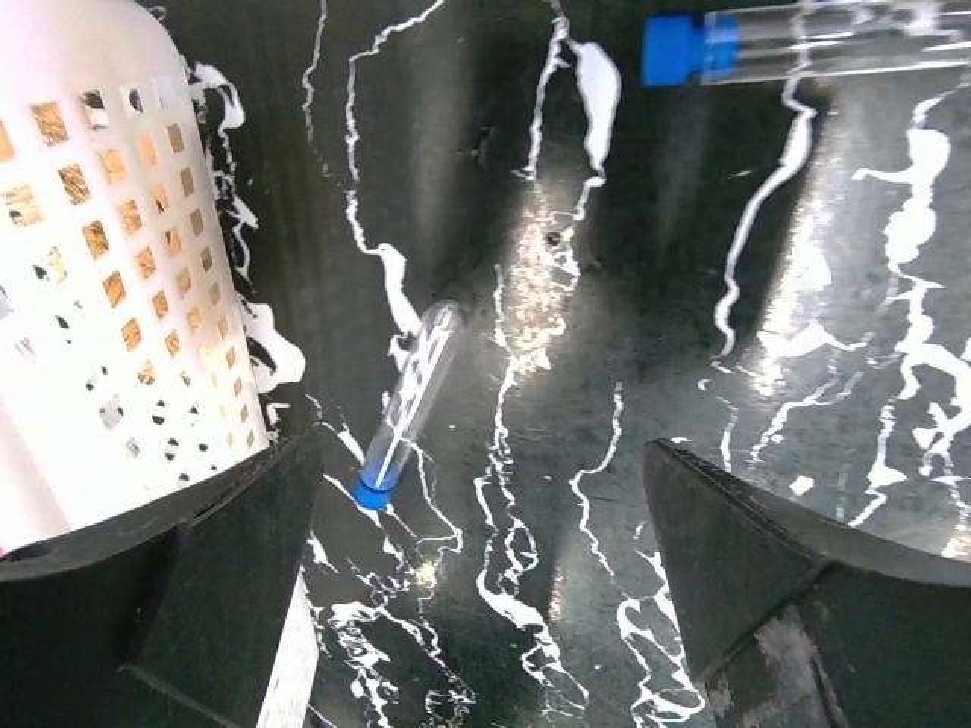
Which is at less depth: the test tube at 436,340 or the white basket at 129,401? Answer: The white basket
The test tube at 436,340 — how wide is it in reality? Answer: 1.4 cm
